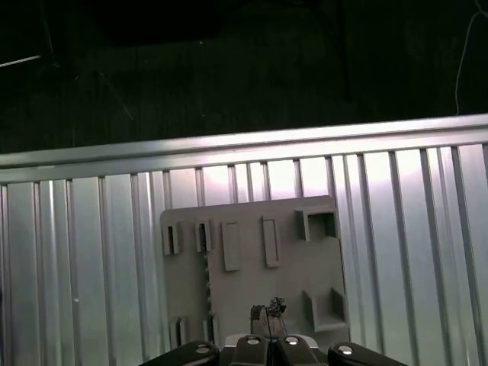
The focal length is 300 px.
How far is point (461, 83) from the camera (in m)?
1.22
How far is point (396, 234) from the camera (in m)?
0.36
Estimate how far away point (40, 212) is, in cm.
35.9
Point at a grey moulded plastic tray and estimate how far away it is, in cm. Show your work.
Position in the image: (238, 255)
Edges: (166, 286), (342, 270)
Apparent size = sqrt((342 - 166)**2 + (286 - 270)**2) = 177 px
Actual size ~ 20.7 cm
Depth = focal length * actual size / apparent size = 300 * 20.7 / 177 = 35.1 cm
